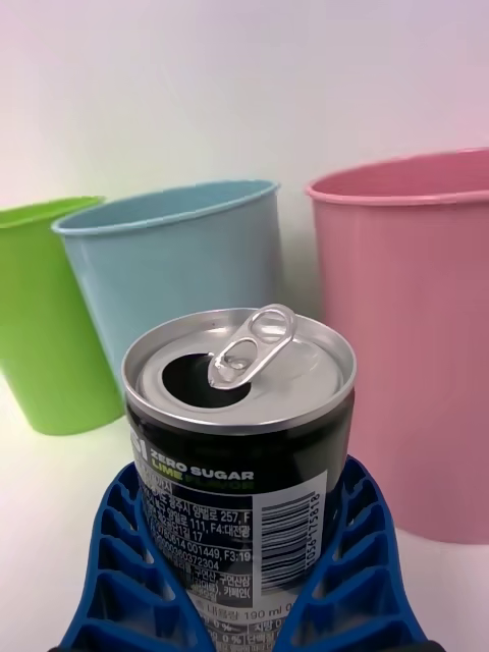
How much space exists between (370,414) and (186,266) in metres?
0.142

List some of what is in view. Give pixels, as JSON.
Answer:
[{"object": "aluminum can", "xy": [241, 448]}]

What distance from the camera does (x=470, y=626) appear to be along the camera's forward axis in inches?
8.43

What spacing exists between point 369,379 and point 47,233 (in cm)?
28.5

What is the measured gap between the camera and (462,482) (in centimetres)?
23.1

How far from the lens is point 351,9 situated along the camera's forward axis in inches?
11.18

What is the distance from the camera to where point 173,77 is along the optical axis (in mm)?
371

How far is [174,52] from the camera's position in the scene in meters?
0.359

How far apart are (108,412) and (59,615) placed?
0.201 meters

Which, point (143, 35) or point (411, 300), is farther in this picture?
point (143, 35)

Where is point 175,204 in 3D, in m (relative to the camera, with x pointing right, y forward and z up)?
(-0.059, 0.366, 0.114)

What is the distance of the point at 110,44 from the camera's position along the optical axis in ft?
1.264

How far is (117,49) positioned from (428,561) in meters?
0.499

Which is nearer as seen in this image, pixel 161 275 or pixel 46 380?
pixel 161 275

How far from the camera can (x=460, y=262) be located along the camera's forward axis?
0.171 m

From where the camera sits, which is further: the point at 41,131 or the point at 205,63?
the point at 41,131

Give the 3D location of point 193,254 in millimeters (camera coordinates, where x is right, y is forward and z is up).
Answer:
(-28, 234, 44)

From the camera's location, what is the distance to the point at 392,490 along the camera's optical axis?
258 mm
